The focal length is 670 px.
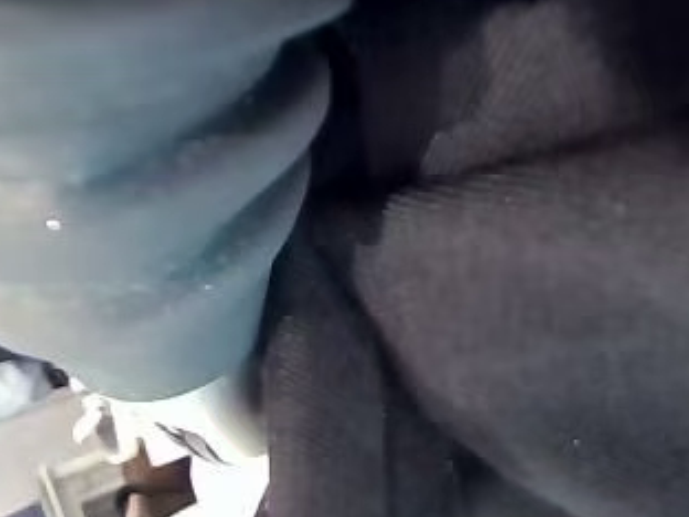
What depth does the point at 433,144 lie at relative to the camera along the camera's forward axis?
0.07 m

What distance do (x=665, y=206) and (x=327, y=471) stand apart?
0.04 m

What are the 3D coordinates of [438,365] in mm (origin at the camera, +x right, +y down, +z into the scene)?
(11, 12, 76)

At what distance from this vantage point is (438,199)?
7.0 centimetres

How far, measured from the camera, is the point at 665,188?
0.200 ft

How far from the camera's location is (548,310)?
0.224 feet

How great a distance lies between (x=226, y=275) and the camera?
7.1 cm

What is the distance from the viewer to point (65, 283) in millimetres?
67

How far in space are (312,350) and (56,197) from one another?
3.2 cm

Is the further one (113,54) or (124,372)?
(124,372)

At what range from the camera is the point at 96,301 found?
69 millimetres

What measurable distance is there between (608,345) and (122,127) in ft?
0.17

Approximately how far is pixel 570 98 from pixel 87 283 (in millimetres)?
51

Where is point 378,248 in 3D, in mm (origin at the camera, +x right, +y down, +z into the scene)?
(4, -1, 74)

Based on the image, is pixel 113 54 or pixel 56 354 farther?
pixel 56 354

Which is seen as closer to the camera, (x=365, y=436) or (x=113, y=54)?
(x=113, y=54)

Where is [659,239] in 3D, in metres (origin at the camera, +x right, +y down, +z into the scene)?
(0.030, -0.002, 0.062)

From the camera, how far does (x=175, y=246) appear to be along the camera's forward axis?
0.07 metres

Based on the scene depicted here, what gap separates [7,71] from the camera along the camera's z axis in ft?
0.17

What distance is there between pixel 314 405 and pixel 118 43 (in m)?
0.04
